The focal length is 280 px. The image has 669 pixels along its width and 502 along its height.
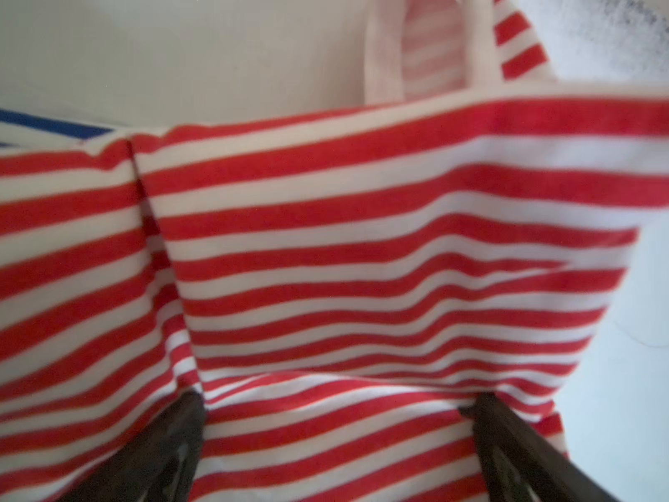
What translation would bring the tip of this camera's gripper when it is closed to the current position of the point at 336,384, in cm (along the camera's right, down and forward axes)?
(0.0, -0.7, 0.4)

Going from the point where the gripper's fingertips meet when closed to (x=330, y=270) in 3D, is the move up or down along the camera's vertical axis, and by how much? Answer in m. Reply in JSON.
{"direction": "up", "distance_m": 0.046}

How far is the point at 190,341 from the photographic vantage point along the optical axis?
7.9 centimetres

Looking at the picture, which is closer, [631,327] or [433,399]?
[433,399]

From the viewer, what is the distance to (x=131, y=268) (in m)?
0.066

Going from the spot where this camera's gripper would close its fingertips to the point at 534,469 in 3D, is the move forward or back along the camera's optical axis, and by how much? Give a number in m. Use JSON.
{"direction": "back", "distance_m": 0.029}

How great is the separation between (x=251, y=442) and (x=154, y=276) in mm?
63

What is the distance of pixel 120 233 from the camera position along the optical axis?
63 mm

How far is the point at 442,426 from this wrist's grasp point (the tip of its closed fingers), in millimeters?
37

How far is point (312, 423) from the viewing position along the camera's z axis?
0.098 m

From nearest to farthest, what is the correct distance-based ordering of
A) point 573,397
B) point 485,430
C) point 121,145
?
point 121,145 → point 485,430 → point 573,397

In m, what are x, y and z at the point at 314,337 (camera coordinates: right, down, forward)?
(-0.006, 0.023, 0.081)

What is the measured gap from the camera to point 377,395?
98 mm

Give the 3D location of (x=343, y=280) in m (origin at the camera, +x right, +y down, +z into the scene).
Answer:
(0.002, 0.007, 0.072)

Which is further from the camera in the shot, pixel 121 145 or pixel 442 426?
pixel 442 426

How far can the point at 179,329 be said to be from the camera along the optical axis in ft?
0.266

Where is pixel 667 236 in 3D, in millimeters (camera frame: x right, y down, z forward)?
(194, -8, 158)

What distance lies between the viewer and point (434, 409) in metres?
0.097

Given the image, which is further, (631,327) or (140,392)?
(631,327)

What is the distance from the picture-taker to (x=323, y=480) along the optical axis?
96 mm

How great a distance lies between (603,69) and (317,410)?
0.617ft

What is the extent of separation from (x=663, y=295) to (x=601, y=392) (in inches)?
2.65

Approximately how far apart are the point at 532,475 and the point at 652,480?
24.9cm

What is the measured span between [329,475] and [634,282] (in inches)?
7.62

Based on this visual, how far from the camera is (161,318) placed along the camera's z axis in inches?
3.05

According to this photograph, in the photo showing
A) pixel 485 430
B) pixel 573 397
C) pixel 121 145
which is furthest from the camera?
pixel 573 397

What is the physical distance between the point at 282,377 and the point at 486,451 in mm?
68
